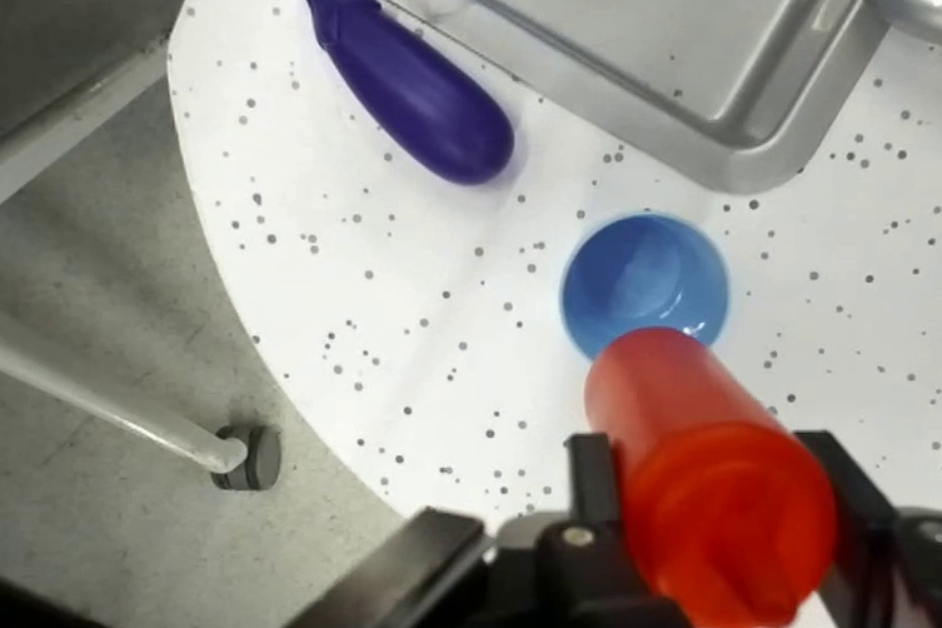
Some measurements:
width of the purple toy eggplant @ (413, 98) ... 0.028 metres
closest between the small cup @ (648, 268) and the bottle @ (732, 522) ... the bottle
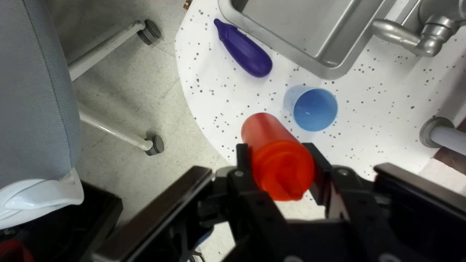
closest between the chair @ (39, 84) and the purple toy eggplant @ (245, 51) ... the purple toy eggplant
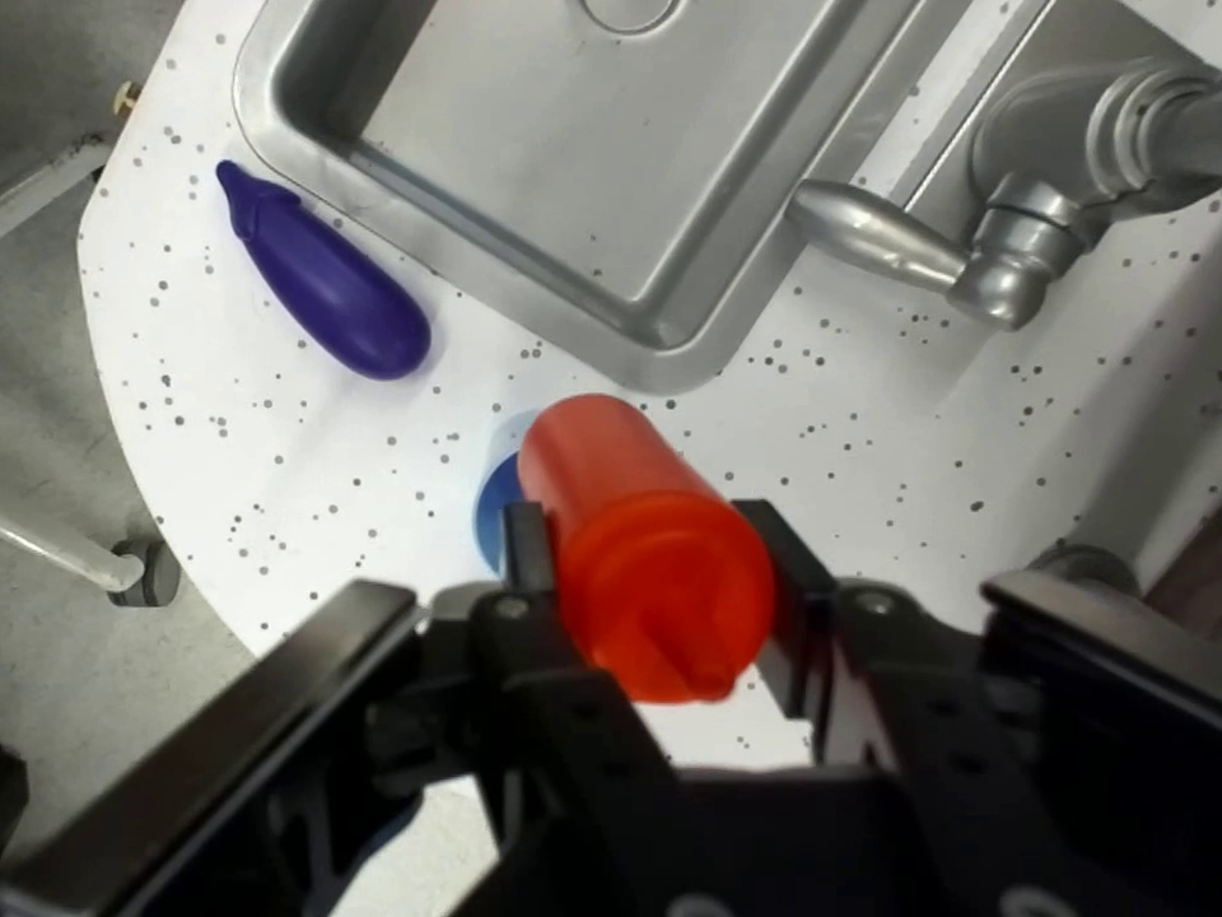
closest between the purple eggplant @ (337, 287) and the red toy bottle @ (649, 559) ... the red toy bottle
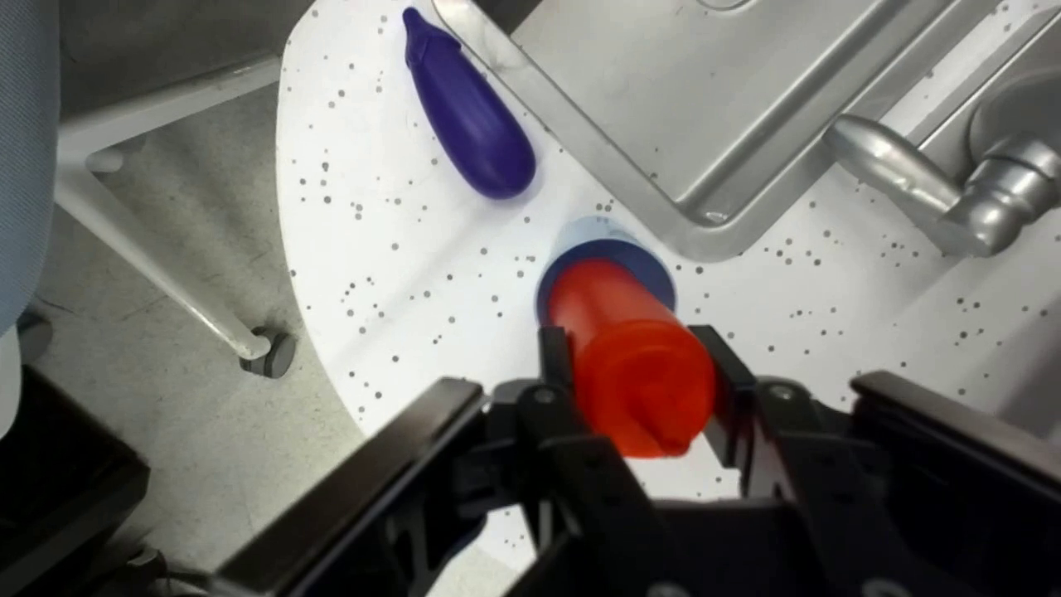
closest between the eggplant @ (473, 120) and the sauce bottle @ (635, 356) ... the sauce bottle
